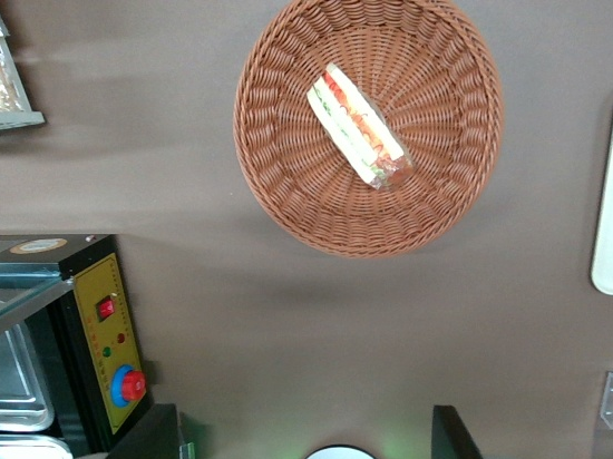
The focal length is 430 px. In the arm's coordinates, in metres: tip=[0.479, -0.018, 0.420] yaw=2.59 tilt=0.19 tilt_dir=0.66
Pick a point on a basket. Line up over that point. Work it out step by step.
Basket: pixel (281, 188)
Where the gripper would land: (350, 206)
Error right in the image ≈ -0.083 m
Error up in the image ≈ 0.025 m
Image right, in the arm's axes = (cos(yaw), sin(yaw)) = (cos(2.59), sin(2.59)) = (-0.852, 0.524)
Image up, in the arm's axes = (-sin(yaw), cos(yaw)) = (-0.524, -0.852)
Move = error right · image right + error up · image up = -0.083 · (-0.852, 0.524) + 0.025 · (-0.524, -0.852) = (0.058, -0.065) m
Goal = tip + move = (0.479, -0.018) + (0.058, -0.065) = (0.537, -0.083) m
Length of the move = √(0.058² + (-0.065)²) = 0.087 m
Lined up before moving (within 0.02 m)? 0.087 ≥ 0.02, so no
